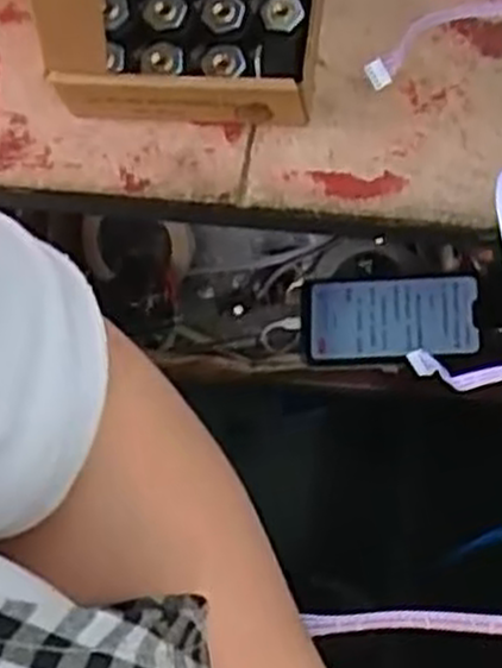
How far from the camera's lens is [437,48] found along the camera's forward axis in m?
0.501

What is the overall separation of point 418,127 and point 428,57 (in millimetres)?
44

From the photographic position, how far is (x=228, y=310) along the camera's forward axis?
929 mm

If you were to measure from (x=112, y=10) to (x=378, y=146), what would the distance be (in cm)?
16.2

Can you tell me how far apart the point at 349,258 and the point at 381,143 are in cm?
37.5

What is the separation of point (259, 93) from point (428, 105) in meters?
0.092

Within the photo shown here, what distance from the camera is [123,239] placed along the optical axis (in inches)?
37.54

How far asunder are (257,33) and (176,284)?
42.8cm

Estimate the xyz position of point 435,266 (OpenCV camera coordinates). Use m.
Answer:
(0.167, -0.061, 0.822)

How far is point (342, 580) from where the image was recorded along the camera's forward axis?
3.877 ft

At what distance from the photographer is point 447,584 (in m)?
1.106

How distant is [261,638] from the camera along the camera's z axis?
11.57 inches

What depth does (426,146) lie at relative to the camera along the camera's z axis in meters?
0.487

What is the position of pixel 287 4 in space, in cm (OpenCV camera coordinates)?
(2.0, -17.5, 49.2)

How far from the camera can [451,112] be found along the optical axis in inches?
19.26

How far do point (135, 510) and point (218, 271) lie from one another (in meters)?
0.651

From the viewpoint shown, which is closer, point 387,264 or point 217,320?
point 387,264

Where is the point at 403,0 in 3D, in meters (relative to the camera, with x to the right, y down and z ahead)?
(0.087, -0.189, 0.517)

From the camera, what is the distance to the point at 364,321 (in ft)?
2.623
